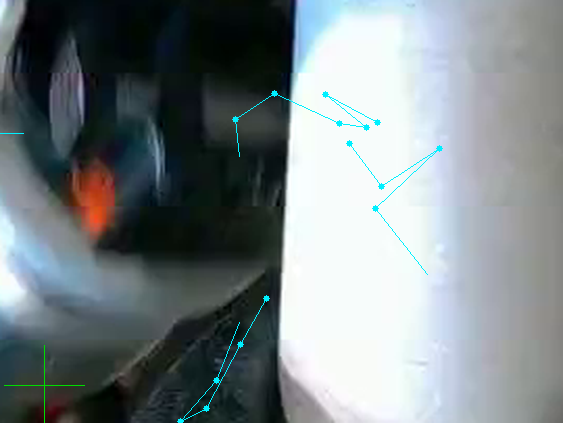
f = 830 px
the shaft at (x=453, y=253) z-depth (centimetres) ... 8
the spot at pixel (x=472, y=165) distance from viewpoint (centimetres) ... 8
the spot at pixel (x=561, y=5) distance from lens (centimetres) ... 9
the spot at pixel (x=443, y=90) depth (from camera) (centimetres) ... 9
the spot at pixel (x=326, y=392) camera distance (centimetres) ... 8
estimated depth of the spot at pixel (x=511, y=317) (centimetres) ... 8
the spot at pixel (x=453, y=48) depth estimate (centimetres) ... 9
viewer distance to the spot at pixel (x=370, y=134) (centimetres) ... 9
